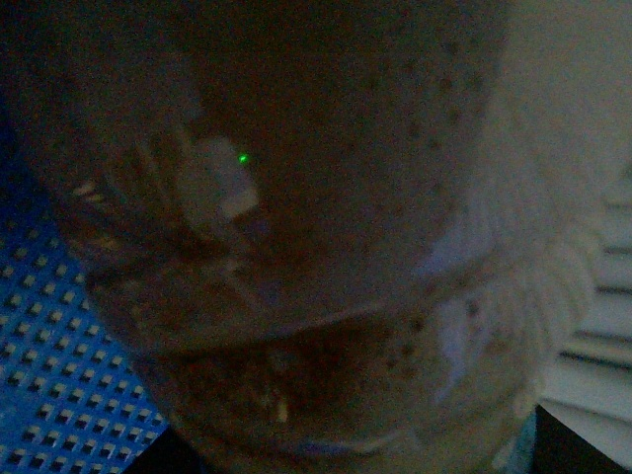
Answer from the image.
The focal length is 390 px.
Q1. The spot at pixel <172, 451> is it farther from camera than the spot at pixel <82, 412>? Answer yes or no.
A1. No.

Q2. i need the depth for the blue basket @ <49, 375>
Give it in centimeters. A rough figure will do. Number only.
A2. 27

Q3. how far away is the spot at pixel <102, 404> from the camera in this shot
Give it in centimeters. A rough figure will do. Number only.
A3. 29

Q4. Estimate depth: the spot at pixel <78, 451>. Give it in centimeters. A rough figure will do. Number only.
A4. 28

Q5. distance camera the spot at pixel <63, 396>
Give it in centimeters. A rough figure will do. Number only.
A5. 27

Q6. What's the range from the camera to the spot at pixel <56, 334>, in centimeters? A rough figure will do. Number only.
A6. 27

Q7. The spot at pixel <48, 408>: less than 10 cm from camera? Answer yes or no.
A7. No.

